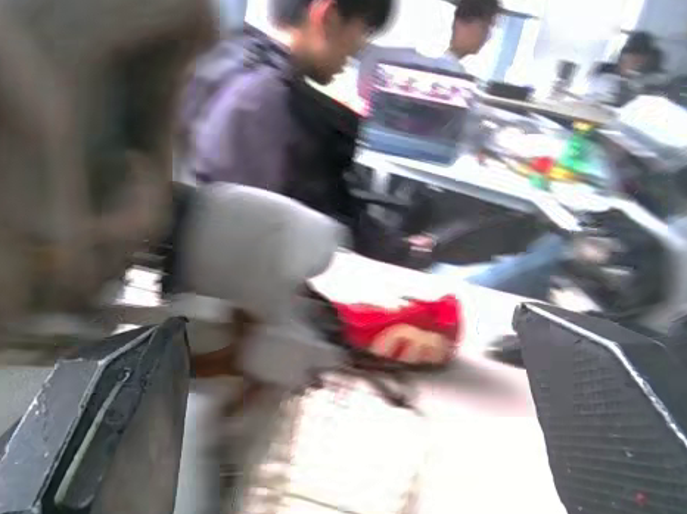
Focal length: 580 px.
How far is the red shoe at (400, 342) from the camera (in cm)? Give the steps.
Physical size ≈ 4.7 cm
Endpoints: (397, 308), (402, 362)
Apparent size = √((402 − 397)² + (362 − 308)²) = 54 px
Distance from the camera = focal length × physical size / apparent size = 580 × 4.7 / 54 = 50.5 cm
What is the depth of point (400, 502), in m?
0.378
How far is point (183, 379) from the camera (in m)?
0.098
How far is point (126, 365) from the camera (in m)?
0.077
